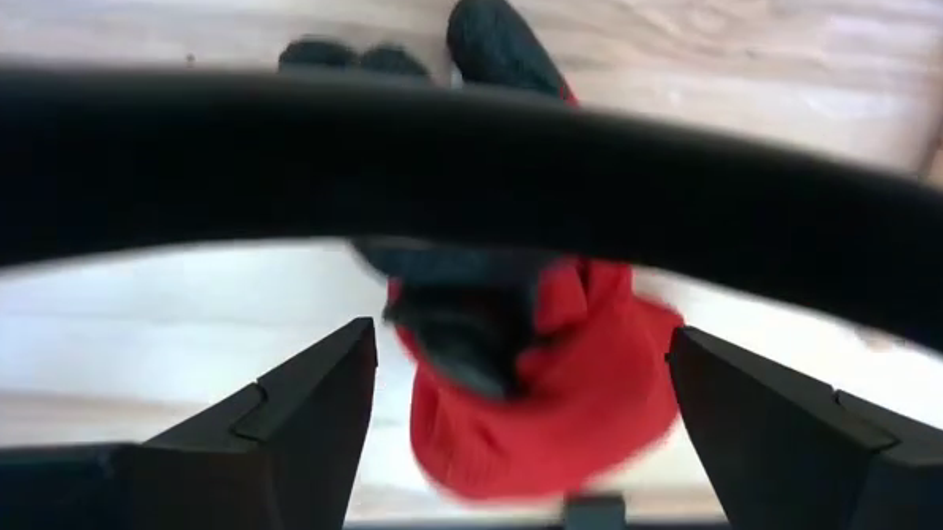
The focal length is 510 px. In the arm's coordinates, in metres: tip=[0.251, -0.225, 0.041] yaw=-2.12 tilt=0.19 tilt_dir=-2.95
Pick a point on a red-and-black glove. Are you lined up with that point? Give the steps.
Red-and-black glove: at (526, 361)
Going straight down, the gripper lands at: (534, 342)
Error right in the image ~ -0.002 m
Error up in the image ~ -0.005 m
Image right, in the arm's axes = (cos(yaw), sin(yaw)) = (cos(-2.12), sin(-2.12)) = (-0.522, -0.853)
Image up, in the arm's axes = (-sin(yaw), cos(yaw)) = (0.853, -0.522)
Move = error right * image right + error up * image up = -0.002 * (-0.522, -0.853) + (-0.005) * (0.853, -0.522) = (-0.003, 0.004) m
New position = tip + move = (0.251, -0.225) + (-0.003, 0.004) = (0.248, -0.221) m
Distance to move = sqrt((-0.003)**2 + 0.004**2) = 0.005 m
Lined up (within 0.02 m)? 0.005 < 0.02, so yes
